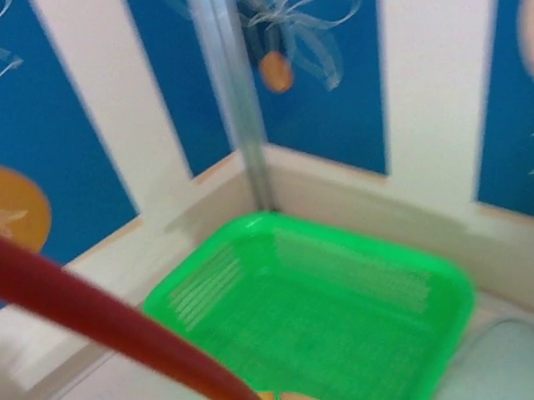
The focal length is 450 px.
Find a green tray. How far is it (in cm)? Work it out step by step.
Location: (346, 319)
Edge pixels: (281, 391), (332, 228)
Size in the image = sqrt((332 - 281)**2 + (391 - 228)**2) = 171 px
True size ~ 22.8 cm
Depth = focal length * true size / size in the image = 450 * 22.8 / 171 = 60.0 cm
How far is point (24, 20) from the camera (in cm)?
50.8
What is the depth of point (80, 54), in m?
0.563
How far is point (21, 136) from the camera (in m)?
0.547
